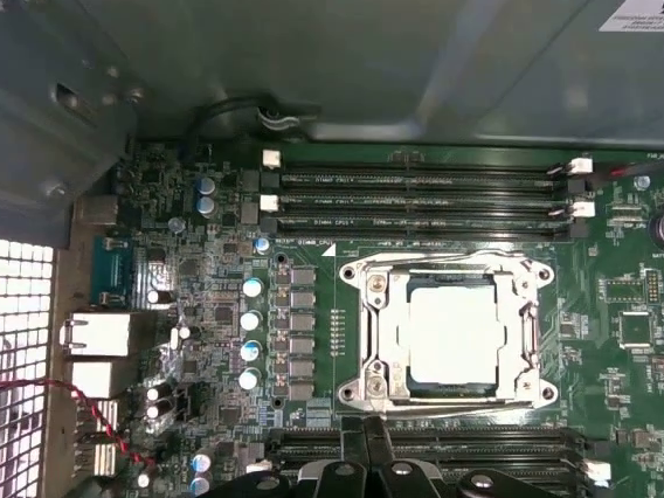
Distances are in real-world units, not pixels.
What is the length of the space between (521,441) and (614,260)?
9.8 cm

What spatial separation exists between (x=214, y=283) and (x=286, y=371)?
5.3 centimetres

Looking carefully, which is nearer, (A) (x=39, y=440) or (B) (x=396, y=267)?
(A) (x=39, y=440)

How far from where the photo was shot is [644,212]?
224mm

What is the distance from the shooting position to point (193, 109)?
0.19 metres

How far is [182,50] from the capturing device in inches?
5.85

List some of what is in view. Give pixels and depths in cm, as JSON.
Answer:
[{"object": "cpu cover", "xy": [373, 338], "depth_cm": 21.2}, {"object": "green motherboard", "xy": [659, 306], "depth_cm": 21.9}]

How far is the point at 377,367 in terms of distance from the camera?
0.21m

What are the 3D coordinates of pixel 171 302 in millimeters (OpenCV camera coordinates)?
(-75, 25, 217)

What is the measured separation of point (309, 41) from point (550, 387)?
184 mm

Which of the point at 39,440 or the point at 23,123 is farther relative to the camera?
the point at 39,440

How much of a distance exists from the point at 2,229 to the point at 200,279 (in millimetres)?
83

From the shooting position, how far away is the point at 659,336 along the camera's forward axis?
0.716 ft

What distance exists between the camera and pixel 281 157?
0.689ft

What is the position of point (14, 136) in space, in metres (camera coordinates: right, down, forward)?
(-0.085, -0.030, 0.124)

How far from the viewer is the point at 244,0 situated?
0.12 metres

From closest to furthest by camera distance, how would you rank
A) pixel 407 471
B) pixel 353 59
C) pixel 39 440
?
pixel 407 471 → pixel 353 59 → pixel 39 440

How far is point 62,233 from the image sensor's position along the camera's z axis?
0.609ft
